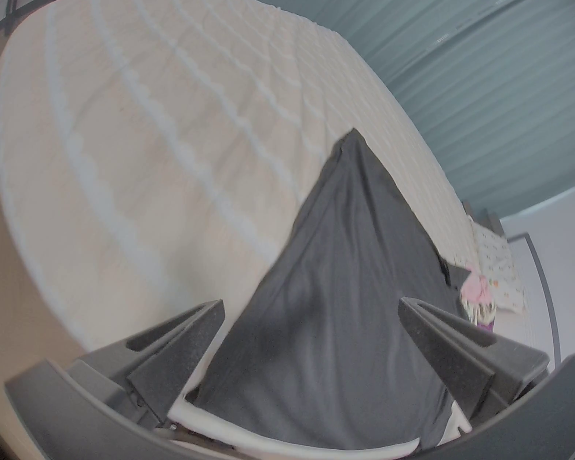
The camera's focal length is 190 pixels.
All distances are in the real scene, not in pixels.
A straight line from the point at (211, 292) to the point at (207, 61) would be 0.271m long.
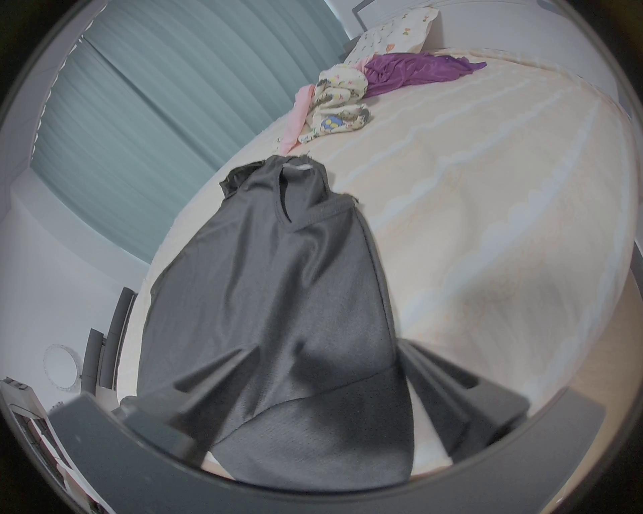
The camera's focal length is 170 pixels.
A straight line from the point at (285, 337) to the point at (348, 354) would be 0.048m long.
